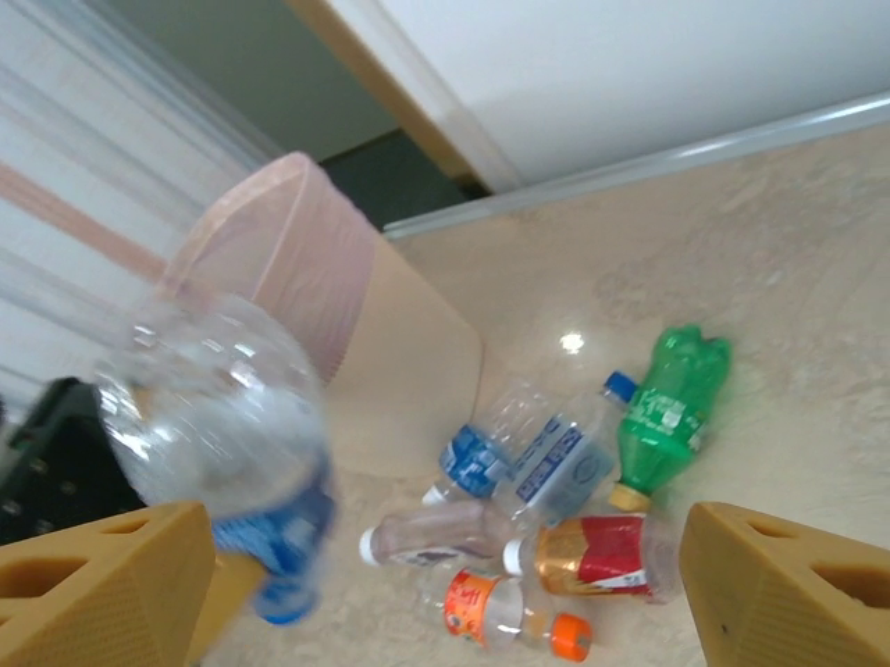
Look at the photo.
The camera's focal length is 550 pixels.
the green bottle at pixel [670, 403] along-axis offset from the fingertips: 29 centimeters
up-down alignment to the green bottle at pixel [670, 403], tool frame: 17 centimeters down
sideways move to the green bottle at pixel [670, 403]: 17 centimeters to the right
